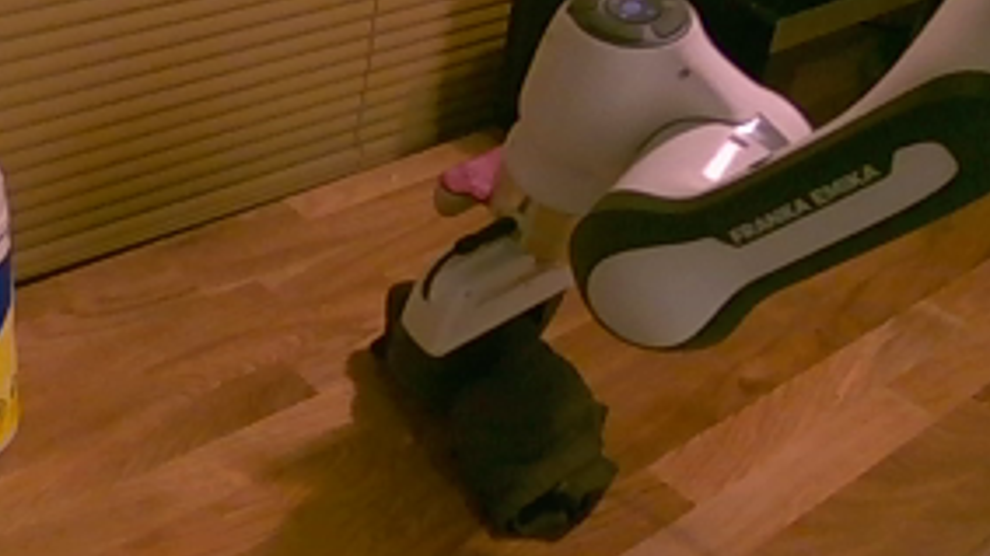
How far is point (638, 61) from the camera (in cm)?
76.2
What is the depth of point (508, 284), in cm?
91.7
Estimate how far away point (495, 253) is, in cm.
88.9
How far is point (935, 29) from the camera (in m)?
0.642
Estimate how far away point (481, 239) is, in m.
0.873
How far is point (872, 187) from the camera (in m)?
0.647
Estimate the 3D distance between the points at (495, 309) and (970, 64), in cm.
37.2
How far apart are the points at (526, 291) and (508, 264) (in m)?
0.054
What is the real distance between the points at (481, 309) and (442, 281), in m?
0.048
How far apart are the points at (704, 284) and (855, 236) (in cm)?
7.9
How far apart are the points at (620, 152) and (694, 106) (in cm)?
5.0
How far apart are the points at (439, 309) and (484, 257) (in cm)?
4.4
